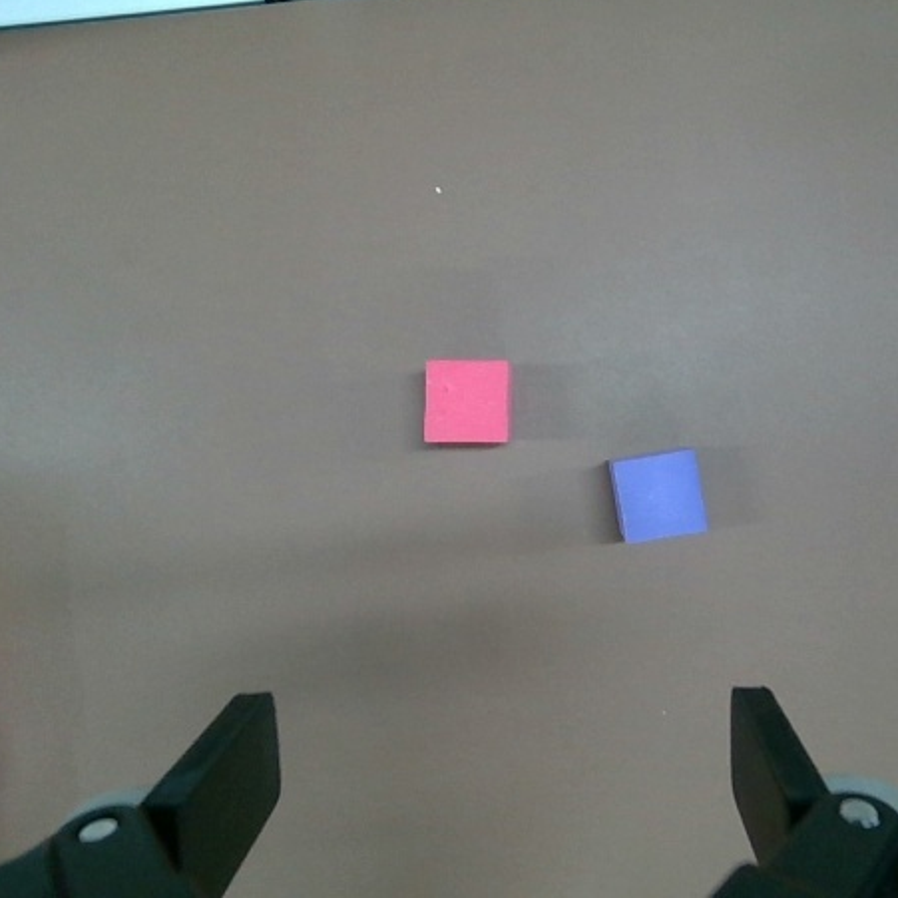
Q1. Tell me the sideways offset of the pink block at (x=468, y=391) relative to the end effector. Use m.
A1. left: 0.05m

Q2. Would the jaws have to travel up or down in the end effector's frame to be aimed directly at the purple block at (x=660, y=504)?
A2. down

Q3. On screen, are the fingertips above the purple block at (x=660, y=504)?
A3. no

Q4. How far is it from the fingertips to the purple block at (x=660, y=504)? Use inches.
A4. about 16in

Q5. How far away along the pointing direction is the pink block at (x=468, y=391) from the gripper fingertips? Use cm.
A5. about 40cm

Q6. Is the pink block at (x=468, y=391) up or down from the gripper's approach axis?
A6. up

